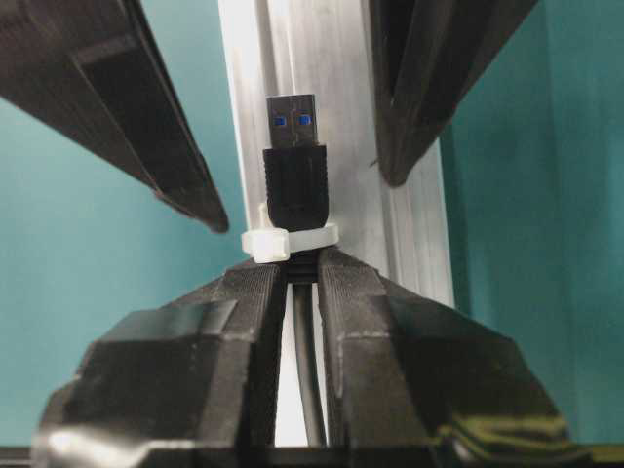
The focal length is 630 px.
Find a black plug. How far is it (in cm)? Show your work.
Position in the image: (295, 163)
Opposite edges: (290, 95), (300, 229)
Size in the image = √((300 - 290)² + (229 - 95)²) = 134 px
Real size ≈ 3.3 cm
Distance = focal length · real size / size in the image = 630 · 3.3 / 134 = 15.5 cm
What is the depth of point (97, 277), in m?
0.220
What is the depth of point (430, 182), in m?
0.197
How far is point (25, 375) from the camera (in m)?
0.225
